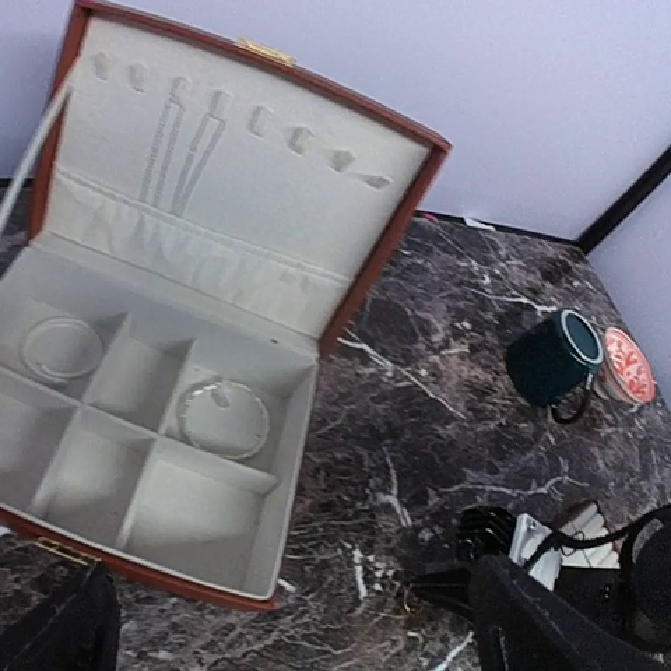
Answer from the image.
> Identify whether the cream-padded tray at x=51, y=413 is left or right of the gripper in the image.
left
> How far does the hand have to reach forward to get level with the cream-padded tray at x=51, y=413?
approximately 186 millimeters
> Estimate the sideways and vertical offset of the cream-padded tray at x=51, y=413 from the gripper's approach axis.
left 162 millimeters; down 80 millimeters
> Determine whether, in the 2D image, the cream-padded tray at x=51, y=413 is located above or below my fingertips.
above
